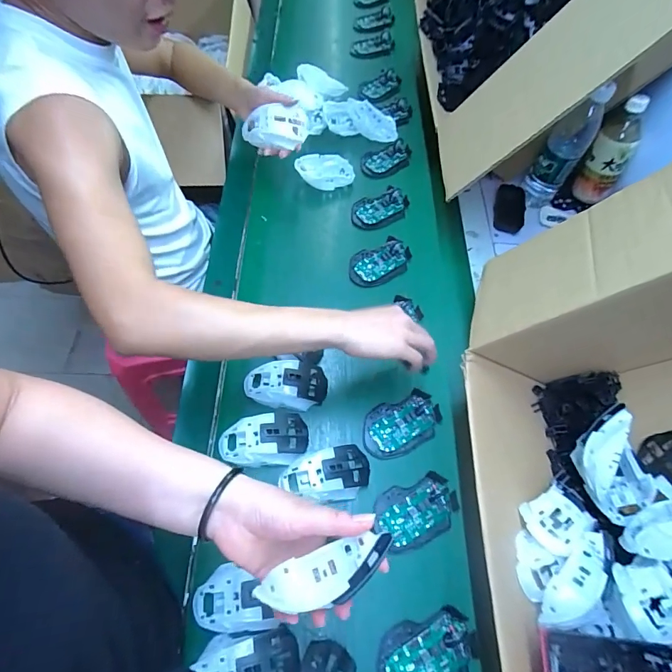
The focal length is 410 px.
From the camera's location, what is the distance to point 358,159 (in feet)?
2.75

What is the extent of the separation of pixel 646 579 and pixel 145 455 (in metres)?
0.46

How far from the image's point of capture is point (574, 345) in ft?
1.77

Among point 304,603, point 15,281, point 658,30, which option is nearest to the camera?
point 304,603

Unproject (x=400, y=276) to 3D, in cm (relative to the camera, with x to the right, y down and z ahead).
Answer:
(11.1, -10.4, 70.6)

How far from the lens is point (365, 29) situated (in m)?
1.10

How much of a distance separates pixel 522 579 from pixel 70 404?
45.8 centimetres

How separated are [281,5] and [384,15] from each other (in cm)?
28.8

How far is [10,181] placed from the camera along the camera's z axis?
1.738 ft

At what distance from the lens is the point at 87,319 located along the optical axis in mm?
1540

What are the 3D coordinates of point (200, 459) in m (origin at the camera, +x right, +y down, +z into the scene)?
(-0.114, 0.104, 0.341)

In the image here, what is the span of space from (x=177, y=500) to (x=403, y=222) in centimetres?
61.2

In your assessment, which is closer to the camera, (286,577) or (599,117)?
(286,577)

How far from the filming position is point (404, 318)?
0.51 meters

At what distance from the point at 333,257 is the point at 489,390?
1.146ft

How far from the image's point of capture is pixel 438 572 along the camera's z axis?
488 millimetres

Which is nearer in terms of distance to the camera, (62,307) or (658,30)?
(658,30)

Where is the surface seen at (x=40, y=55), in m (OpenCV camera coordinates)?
(-0.333, -0.316, 0.464)

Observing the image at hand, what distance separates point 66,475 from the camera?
0.30m

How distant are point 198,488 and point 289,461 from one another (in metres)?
0.21

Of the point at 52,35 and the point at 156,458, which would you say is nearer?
the point at 156,458

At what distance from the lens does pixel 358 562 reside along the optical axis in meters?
0.30

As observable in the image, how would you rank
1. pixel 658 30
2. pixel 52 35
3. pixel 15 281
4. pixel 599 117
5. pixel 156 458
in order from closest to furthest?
pixel 156 458, pixel 658 30, pixel 52 35, pixel 599 117, pixel 15 281
